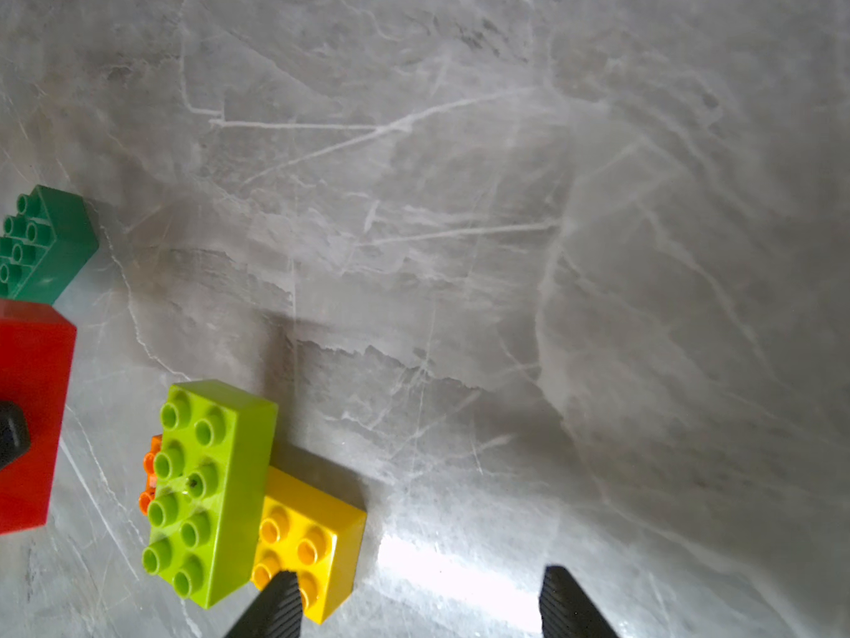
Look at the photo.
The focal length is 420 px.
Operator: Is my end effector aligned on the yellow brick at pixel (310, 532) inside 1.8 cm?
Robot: No.
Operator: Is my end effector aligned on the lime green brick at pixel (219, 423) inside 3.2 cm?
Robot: No.
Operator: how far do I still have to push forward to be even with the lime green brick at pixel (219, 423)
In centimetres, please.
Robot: 4.6 cm.
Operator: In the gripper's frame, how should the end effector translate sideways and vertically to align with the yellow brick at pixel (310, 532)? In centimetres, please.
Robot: Left 3.4 cm, then down 2.6 cm.
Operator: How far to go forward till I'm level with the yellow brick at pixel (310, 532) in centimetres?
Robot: 3.9 cm.
